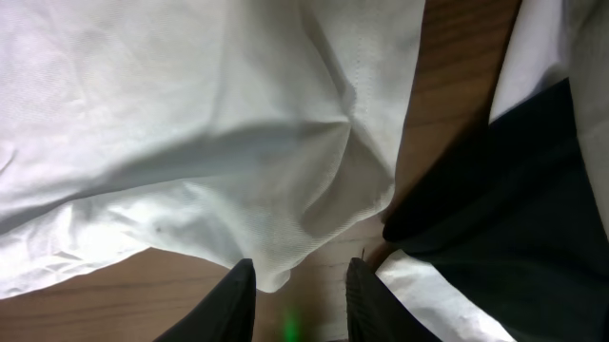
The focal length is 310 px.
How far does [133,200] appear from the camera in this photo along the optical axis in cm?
16.0

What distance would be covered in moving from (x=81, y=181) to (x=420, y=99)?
172 millimetres

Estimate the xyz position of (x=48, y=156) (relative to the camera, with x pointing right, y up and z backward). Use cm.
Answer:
(-12.4, 0.7, -14.9)

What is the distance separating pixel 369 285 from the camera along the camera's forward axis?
0.074 meters

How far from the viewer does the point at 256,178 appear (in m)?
0.155

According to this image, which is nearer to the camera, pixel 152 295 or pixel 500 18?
pixel 500 18

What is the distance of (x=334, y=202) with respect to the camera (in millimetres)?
157

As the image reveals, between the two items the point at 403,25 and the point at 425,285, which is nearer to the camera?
the point at 403,25

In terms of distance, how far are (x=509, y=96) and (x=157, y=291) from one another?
0.231 meters

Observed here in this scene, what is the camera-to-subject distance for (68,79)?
0.425 ft

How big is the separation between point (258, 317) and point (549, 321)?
182 mm

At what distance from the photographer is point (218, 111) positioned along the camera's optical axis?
0.456 feet

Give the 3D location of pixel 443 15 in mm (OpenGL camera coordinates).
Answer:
(55, 60, -119)

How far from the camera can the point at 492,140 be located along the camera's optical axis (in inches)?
5.36

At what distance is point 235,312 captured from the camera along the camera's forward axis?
68 mm

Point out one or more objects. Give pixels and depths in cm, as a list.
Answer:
- black cloth [503, 190]: 13.7 cm

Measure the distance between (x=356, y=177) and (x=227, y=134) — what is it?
2.60 inches

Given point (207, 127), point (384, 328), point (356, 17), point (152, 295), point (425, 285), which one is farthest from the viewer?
point (152, 295)
